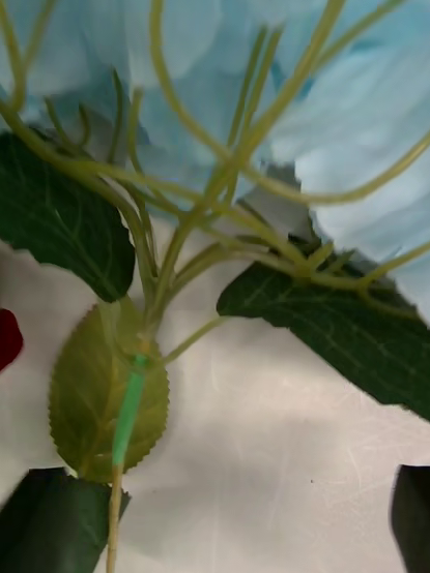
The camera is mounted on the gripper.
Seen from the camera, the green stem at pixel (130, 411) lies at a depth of 141 millimetres.
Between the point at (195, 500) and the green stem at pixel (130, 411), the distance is 42 millimetres.
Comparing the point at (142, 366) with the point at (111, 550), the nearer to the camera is the point at (142, 366).
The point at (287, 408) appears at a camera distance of 133 millimetres.
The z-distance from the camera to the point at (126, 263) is 99 millimetres.
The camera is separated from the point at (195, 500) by 149 millimetres.
